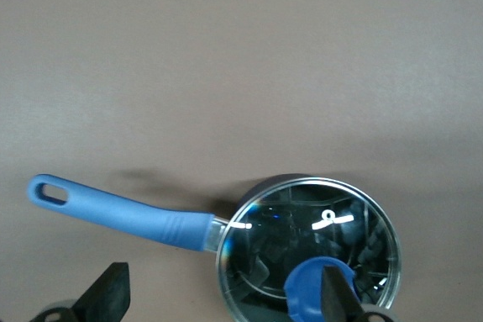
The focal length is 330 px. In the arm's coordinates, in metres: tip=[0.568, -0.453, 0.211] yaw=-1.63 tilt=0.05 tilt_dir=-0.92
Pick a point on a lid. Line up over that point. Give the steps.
Lid: pixel (298, 220)
Where the gripper would land: (230, 222)
Gap right in the image ≈ 0.069 m
Gap up in the image ≈ -0.010 m
Image right, in the arm's axes = (cos(yaw), sin(yaw)) = (cos(-1.63), sin(-1.63)) = (-0.059, -0.998)
Image up, in the arm's axes = (-sin(yaw), cos(yaw)) = (0.998, -0.059)
Move = gap right × image right + gap up × image up = 0.069 × (-0.059, -0.998) + (-0.010) × (0.998, -0.059) = (-0.014, -0.068) m
New position = tip + move = (0.568, -0.453) + (-0.014, -0.068) = (0.554, -0.521) m
Distance to move = √((-0.014)² + (-0.068)²) = 0.069 m
Lined up already (within 0.02 m)? 0.069 ≥ 0.02, so no
